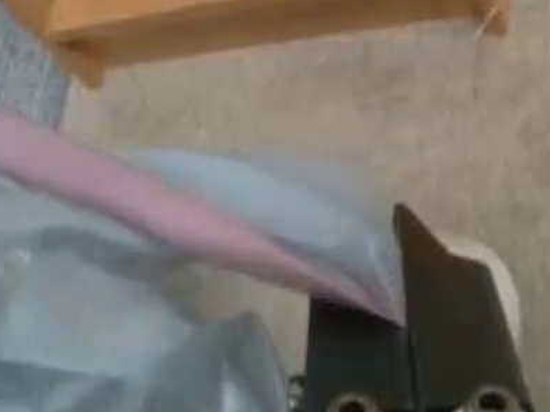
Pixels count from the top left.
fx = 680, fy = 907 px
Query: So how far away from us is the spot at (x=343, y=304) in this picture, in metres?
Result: 0.115
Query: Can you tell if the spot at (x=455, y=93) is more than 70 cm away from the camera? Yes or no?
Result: No
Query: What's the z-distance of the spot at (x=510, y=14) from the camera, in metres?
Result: 0.486
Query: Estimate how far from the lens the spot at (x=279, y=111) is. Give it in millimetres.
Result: 549
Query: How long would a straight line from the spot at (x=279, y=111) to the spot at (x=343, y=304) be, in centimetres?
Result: 43.9
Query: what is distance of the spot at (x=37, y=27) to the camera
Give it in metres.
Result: 0.602
